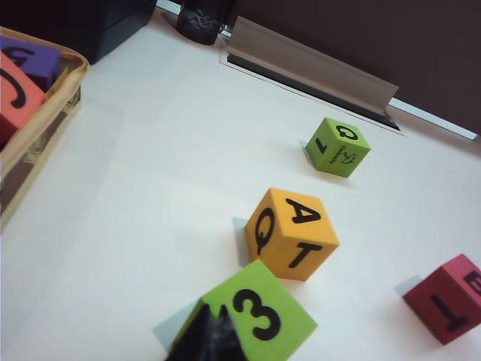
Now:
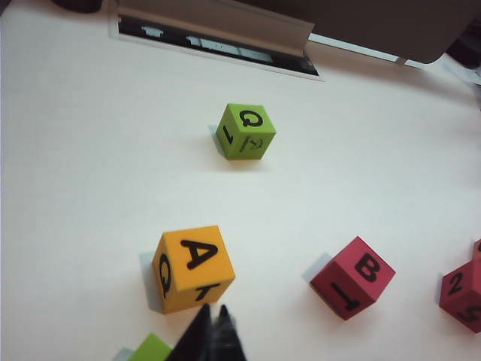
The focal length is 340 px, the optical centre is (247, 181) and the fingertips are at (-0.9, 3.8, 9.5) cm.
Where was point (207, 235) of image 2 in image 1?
[310, 202]
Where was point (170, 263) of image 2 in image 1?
[275, 213]
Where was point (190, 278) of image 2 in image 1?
[295, 230]
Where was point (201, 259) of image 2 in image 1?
[305, 219]
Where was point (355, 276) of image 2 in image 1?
[465, 287]
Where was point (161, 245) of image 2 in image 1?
[264, 202]
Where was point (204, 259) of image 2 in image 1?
[307, 220]
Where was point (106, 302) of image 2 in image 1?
[199, 246]
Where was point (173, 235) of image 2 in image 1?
[279, 192]
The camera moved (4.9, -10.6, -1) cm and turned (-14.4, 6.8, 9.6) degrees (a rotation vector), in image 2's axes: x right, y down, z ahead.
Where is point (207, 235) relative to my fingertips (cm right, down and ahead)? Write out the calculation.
Match in image 1: (310, 202)
Lens distortion: small
Without the rotation = (310, 202) rotated by (14.4, -6.8, -9.6) degrees = (265, 109)
Disparity in y = 109 - 235 = -126 px
Pixels from centre = 109 - 181 = -72 px
Depth = (focal length · move down - pixels from centre · move ahead) / disparity = (340 · (-10.6) - (-72) · (-1)) / (-126) = (-3604 - 72) / (-126) = -3676 / (-126) = 29.2 cm
Right of the camera = (x - centre x) · depth / focal length = (207 - 247) · 29.2 / 340 = -3.4 cm
Down from the camera = (y - centre y) · depth / focal length = (235 - 181) · 29.2 / 340 = 4.6 cm
From the fingertips = (right, down, depth) - fingertips = (-3.4, 4.6, 29.2) - (-0.9, 3.8, 9.5) = (-2.5, 0.8, 19.7) cm
If I closed now, would that point be between the fingertips? no
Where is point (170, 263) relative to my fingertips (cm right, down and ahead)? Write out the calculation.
Match in image 1: (275, 213)
Lens distortion: small
Without the rotation = (275, 213) rotated by (14.4, -6.8, -9.6) degrees = (232, 126)
Disparity in y = 126 - 263 = -137 px
Pixels from centre = 126 - 181 = -55 px
Depth = (focal length · move down - pixels from centre · move ahead) / disparity = (340 · (-10.6) - (-55) · (-1)) / (-137) = (-3604 - 55) / (-137) = -3659 / (-137) = 26.7 cm
Right of the camera = (x - centre x) · depth / focal length = (170 - 247) · 26.7 / 340 = -6.0 cm
Down from the camera = (y - centre y) · depth / focal length = (263 - 181) · 26.7 / 340 = 6.4 cm
From the fingertips = (right, down, depth) - fingertips = (-6.0, 6.4, 26.7) - (-0.9, 3.8, 9.5) = (-5.1, 2.6, 17.2) cm
If I closed now, would that point be between the fingertips? no
